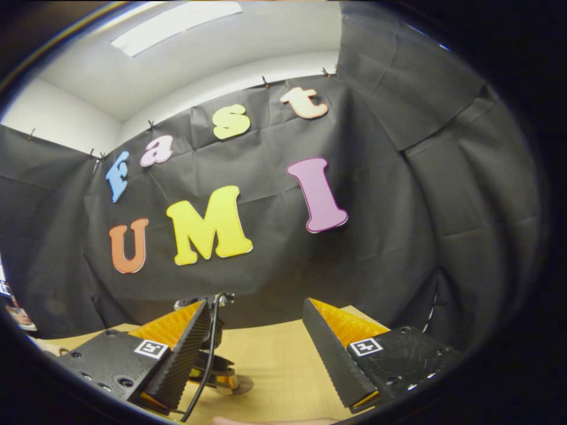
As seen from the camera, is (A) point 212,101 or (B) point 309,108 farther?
(A) point 212,101

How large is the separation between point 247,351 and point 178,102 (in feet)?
8.040

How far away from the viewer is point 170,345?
6.0 cm

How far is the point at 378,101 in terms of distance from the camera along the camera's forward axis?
70.3cm

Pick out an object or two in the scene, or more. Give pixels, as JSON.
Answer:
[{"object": "coaster", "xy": [241, 386]}]

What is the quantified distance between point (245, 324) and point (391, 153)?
3.244 feet

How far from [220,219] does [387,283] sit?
0.721 m

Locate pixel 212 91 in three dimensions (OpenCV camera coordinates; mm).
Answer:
(-671, -1448, 1485)

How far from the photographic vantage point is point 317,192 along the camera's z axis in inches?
26.11

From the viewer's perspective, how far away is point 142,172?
852 millimetres

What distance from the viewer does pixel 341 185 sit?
2.177ft

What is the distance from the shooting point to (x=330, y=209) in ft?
2.117

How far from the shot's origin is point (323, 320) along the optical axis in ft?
0.348

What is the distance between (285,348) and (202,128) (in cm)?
120.0

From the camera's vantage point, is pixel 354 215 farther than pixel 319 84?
No

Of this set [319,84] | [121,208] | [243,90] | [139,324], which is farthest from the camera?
[243,90]

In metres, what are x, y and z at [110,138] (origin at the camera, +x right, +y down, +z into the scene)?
(-2.221, -1.171, 1.486)

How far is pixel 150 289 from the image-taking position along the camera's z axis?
1.986 ft
